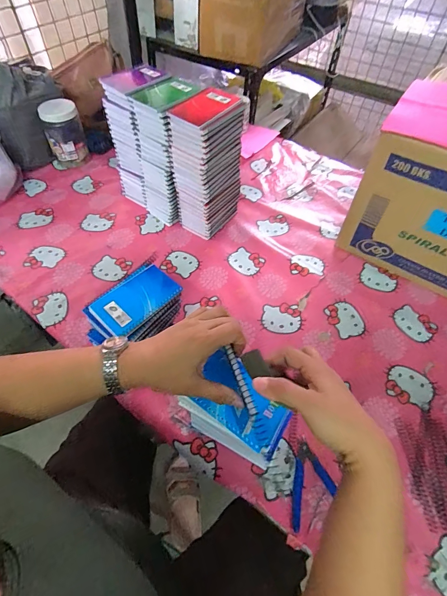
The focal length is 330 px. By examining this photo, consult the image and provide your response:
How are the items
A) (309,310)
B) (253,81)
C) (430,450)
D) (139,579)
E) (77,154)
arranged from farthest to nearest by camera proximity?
(253,81) > (77,154) > (309,310) > (430,450) > (139,579)

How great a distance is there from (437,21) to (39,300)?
1.821 metres

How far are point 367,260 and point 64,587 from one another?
0.751 m

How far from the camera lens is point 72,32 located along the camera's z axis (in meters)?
0.991

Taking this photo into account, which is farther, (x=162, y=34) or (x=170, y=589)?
(x=162, y=34)

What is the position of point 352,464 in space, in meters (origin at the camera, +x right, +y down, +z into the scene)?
(0.113, 0.146, 0.295)

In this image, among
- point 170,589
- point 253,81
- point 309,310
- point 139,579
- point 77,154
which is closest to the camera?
point 139,579

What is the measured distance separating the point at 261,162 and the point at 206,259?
42.9cm

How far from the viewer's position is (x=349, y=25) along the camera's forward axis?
1.457 m

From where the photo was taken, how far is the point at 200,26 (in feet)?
3.268

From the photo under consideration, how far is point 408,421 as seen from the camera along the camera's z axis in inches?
22.13

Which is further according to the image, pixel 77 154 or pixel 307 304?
pixel 77 154

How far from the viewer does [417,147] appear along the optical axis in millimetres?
551

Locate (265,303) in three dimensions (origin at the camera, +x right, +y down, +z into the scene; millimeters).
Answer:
(87, 11, 691)

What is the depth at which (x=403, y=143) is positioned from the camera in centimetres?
55.5

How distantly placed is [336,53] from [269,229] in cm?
132.9

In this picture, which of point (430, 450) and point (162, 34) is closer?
point (430, 450)

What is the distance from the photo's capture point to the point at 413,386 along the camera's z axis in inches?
23.54

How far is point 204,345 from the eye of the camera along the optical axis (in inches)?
13.61

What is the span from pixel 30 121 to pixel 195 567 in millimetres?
1032

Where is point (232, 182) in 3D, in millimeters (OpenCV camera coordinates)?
(20, -265, 743)

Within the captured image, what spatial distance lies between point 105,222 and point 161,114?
0.317 metres

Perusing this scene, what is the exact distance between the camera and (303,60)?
1665 millimetres
